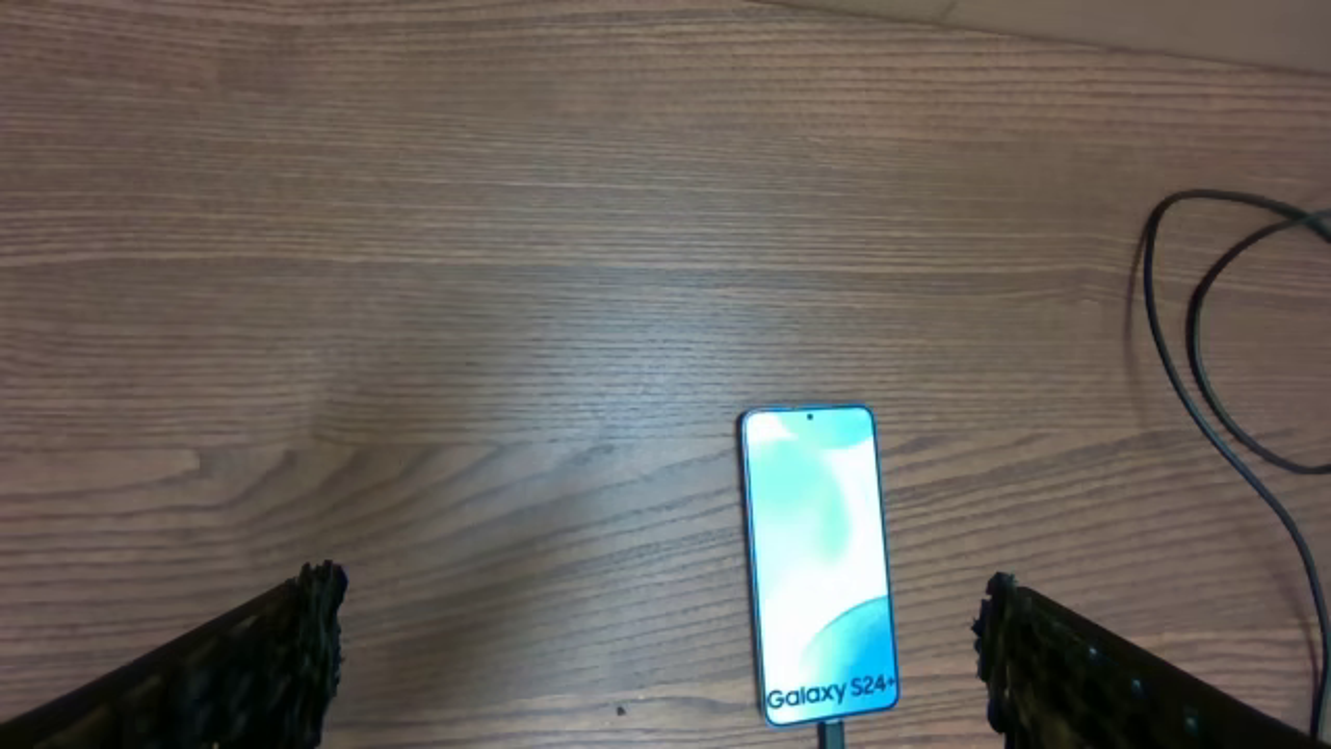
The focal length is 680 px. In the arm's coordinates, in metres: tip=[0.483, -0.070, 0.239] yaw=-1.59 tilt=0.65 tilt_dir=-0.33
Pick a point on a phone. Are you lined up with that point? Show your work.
Phone: pixel (824, 627)
Where the gripper would land if lowered vertically: (549, 522)
Error right in the picture ≈ 0.140 m
Error up in the picture ≈ -0.052 m
Picture right, in the arm's axes = (cos(yaw), sin(yaw)) = (cos(-1.59), sin(-1.59)) = (-0.019, -1.000)
Picture up, in the arm's axes = (-sin(yaw), cos(yaw)) = (1.000, -0.019)
Move = error right × picture right + error up × picture up = 0.140 × (-0.019, -1.000) + (-0.052) × (1.000, -0.019) = (-0.055, -0.139) m
Target = tip + move = (0.483, -0.070) + (-0.055, -0.139) = (0.428, -0.209) m
Distance to move = √((-0.055)² + (-0.139)²) = 0.149 m
Lined up (within 0.02 m)? 0.149 ≥ 0.02, so no
